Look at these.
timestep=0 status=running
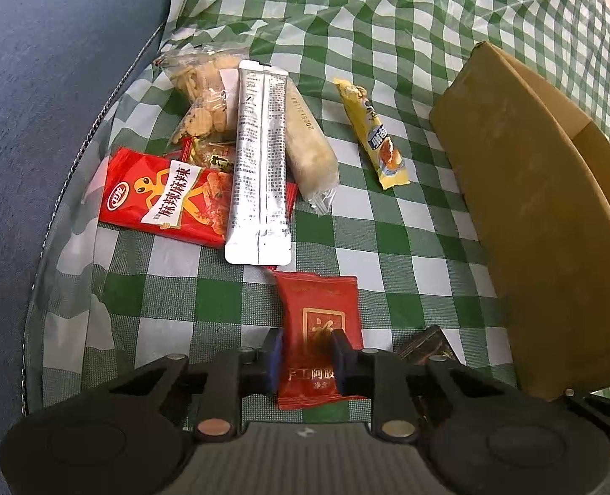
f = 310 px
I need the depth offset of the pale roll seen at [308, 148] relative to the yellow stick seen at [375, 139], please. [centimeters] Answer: -5.5 cm, approximately.
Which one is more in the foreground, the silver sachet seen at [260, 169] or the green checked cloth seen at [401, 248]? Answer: The closer one is the silver sachet.
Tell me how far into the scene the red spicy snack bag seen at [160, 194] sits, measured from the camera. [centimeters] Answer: About 19.4 cm from the camera.
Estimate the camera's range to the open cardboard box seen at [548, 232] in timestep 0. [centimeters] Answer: 19.0 cm.
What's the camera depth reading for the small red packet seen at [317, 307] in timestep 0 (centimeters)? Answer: 16.5 cm, roughly.
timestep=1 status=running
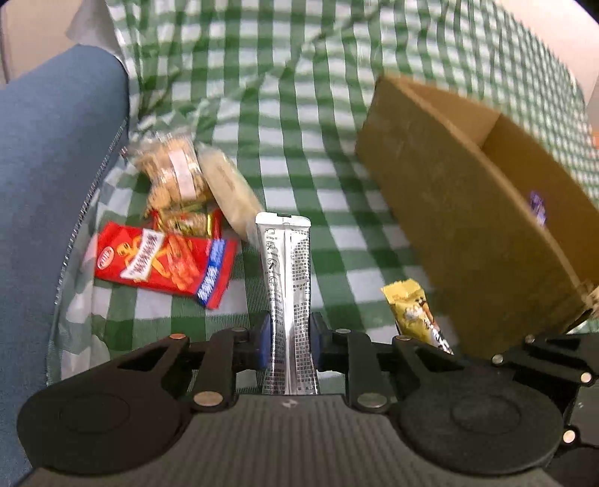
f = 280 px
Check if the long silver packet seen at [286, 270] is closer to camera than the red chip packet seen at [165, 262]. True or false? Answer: true
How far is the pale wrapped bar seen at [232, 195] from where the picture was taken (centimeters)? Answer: 24.2 cm from the camera.
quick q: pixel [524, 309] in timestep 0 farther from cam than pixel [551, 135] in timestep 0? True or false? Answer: true
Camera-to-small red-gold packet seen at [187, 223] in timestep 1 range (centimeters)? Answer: 24.6 cm, roughly.
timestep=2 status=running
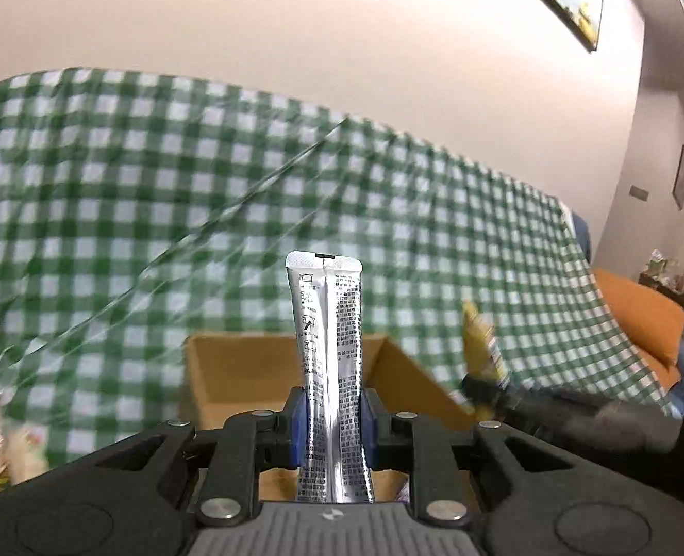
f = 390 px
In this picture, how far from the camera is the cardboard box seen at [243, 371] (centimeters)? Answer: About 45.9 cm from the camera.
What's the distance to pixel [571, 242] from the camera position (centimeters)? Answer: Close to 119.7 cm.
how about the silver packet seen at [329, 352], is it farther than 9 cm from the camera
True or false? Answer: true
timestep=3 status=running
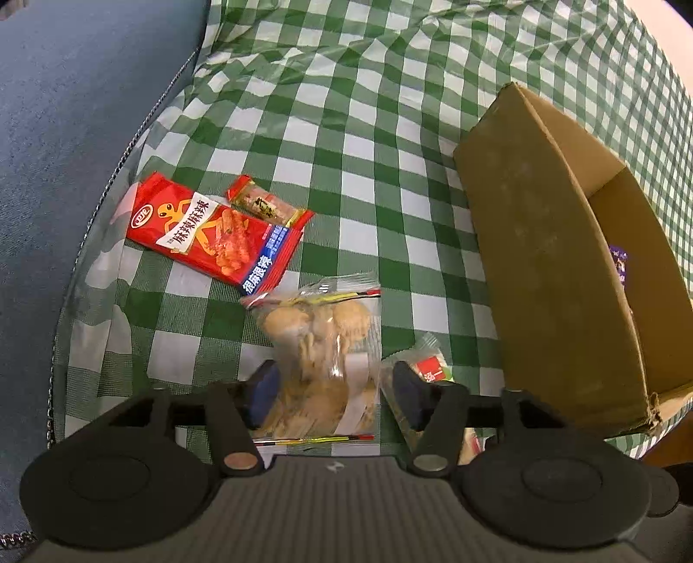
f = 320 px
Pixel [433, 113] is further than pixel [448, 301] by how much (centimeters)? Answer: Estimated 10.4 cm.
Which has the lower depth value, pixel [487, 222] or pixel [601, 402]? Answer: Pixel [601, 402], it seems.
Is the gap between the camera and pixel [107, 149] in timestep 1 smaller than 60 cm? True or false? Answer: true
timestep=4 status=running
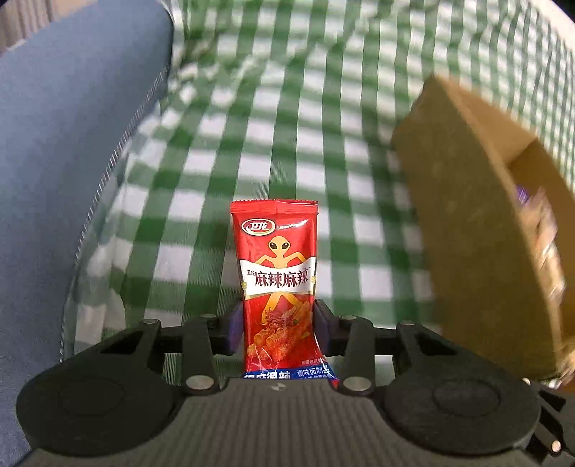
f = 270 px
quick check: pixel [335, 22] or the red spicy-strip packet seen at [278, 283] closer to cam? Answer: The red spicy-strip packet seen at [278, 283] is closer.
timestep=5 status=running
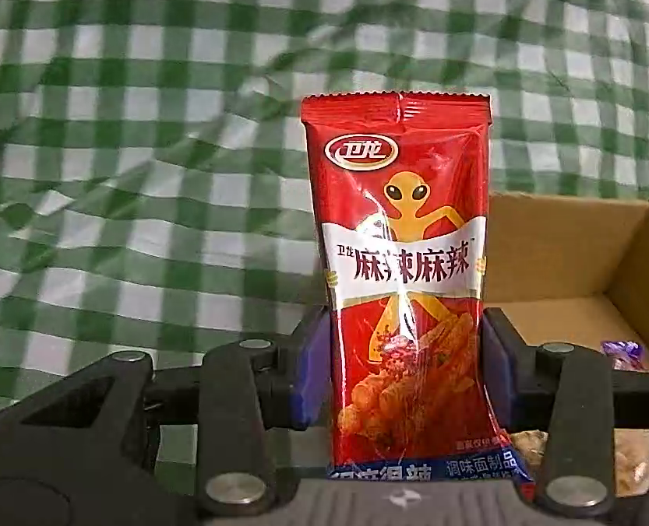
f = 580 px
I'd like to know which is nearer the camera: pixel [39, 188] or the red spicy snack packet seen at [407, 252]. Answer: It's the red spicy snack packet seen at [407, 252].
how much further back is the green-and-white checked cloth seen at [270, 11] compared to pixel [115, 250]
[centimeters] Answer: Estimated 8.5 cm.
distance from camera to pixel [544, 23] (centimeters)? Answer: Estimated at 58.0 cm.
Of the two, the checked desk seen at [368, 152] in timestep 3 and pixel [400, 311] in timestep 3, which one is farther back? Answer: The checked desk seen at [368, 152] in timestep 3 is more distant.
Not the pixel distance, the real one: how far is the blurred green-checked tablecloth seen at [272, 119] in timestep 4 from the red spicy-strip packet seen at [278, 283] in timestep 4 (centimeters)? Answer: About 24.4 cm.
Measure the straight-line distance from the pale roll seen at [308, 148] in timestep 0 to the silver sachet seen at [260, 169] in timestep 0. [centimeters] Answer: Around 3.8 cm, point to point.
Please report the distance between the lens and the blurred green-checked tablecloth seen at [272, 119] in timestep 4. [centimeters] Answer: It's 31.8 cm away.
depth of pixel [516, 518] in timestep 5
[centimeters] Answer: Approximately 5.8 cm.
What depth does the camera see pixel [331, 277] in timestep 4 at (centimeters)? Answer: Its depth is about 24.0 cm.
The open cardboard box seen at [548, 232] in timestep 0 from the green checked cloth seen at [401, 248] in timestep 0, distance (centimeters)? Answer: Estimated: 12.5 cm.
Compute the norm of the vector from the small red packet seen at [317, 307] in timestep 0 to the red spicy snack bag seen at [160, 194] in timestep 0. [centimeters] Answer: roughly 12.8 cm
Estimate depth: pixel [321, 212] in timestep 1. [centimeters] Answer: The camera is 30.5 cm from pixel [321, 212] in timestep 1.
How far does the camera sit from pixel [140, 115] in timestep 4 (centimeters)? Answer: 25.9 cm from the camera.
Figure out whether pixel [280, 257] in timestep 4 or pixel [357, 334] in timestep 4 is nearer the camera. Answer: The closer one is pixel [357, 334] in timestep 4.
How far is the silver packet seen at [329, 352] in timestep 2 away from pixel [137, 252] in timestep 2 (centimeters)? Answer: Approximately 53.6 cm.
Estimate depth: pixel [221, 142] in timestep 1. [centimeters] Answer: Roughly 34.0 cm from the viewpoint.
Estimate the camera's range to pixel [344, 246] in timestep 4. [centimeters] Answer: Looks like 25.9 cm.
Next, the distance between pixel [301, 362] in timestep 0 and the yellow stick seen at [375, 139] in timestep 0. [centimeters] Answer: Straight line: 20.4 cm.
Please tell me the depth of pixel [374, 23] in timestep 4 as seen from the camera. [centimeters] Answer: 34.8 cm, roughly.
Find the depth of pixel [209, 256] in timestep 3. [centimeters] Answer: The camera is 21.4 cm from pixel [209, 256] in timestep 3.
